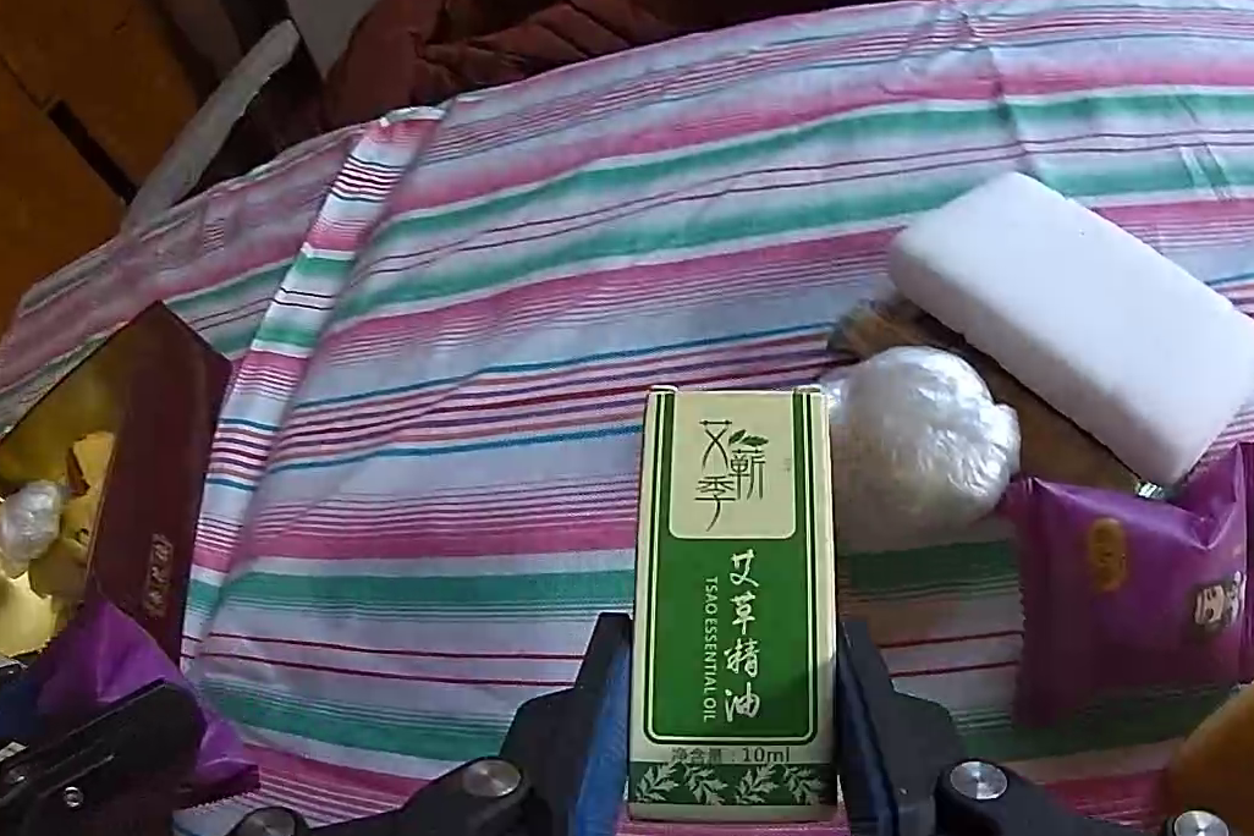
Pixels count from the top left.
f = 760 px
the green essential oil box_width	3.0cm
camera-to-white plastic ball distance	16.3cm
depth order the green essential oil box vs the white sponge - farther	the white sponge
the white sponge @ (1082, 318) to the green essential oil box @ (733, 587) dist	11.2cm
